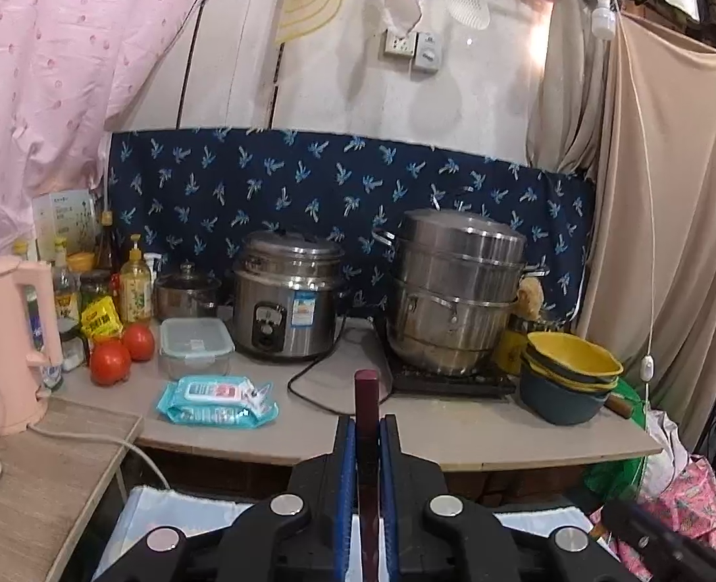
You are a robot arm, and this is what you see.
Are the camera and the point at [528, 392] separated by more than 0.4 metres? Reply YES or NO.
YES
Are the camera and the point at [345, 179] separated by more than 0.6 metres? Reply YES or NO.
YES
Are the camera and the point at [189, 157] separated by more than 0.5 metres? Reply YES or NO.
YES
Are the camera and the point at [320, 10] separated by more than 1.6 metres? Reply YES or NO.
NO
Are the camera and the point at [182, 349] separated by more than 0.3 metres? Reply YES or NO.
YES
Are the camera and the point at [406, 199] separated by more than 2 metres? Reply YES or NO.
NO
